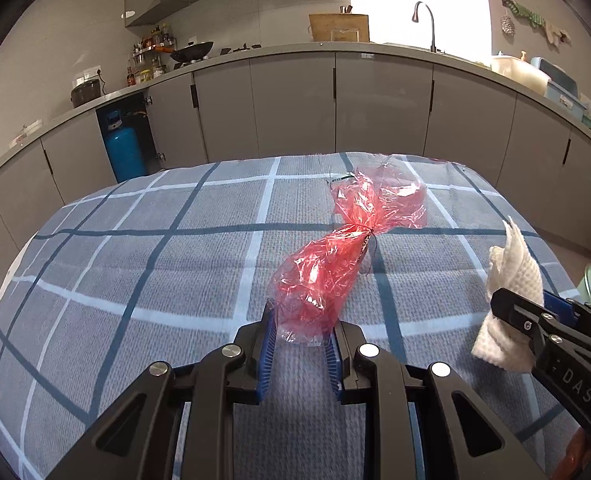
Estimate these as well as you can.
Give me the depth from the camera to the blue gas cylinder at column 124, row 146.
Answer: 1.24 m
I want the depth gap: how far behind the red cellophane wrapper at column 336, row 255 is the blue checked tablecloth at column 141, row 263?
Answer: 0.10 m
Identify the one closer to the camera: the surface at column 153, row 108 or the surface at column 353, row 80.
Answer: The surface at column 353, row 80
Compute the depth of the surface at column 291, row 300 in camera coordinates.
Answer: 0.10 m
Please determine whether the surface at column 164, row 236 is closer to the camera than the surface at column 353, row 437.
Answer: No
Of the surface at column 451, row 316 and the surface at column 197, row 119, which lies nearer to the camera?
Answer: The surface at column 451, row 316
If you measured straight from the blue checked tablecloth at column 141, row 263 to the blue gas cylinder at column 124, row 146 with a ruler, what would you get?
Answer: 1.60 m
